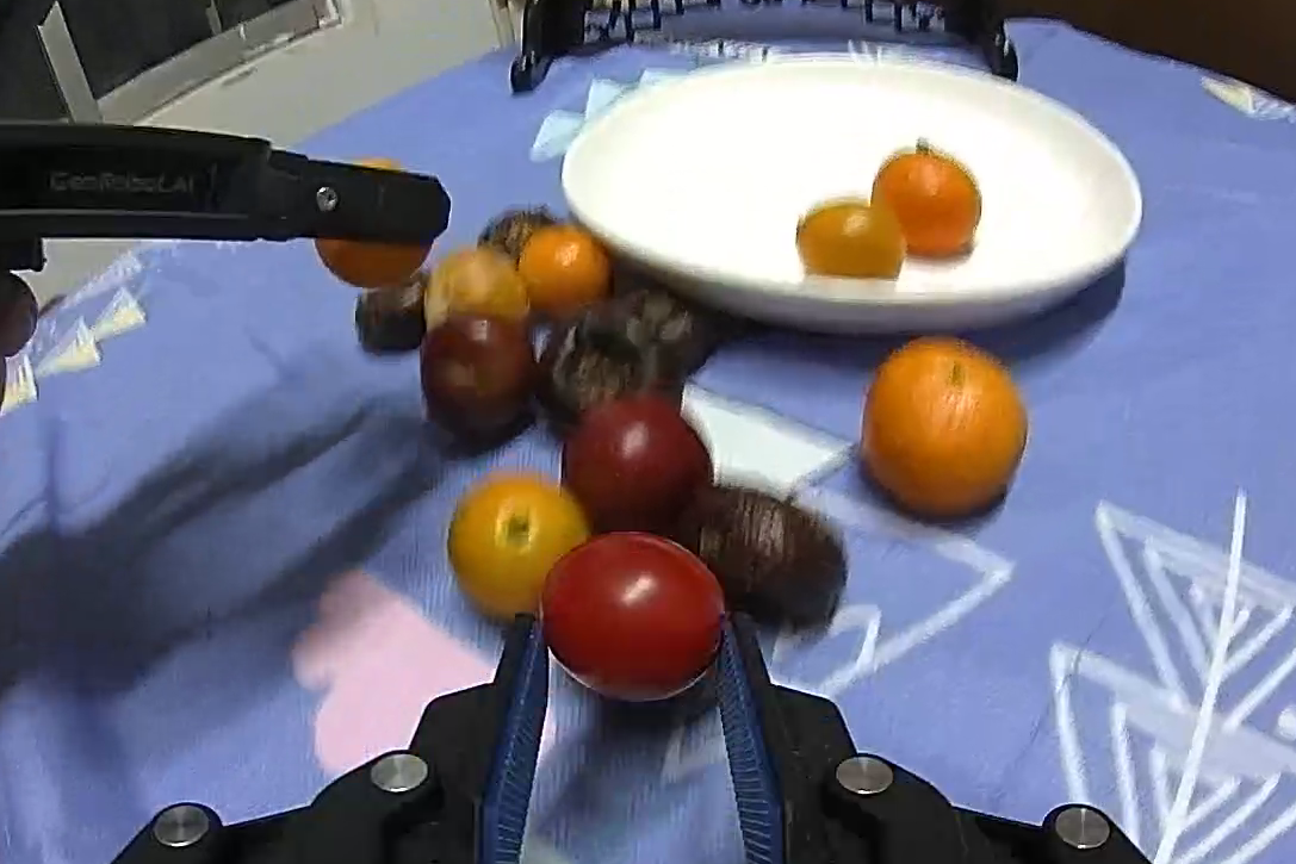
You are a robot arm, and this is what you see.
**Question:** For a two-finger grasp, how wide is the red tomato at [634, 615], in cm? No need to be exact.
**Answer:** Approximately 3 cm.

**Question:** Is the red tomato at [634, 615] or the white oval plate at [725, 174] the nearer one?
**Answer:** Closer: the red tomato

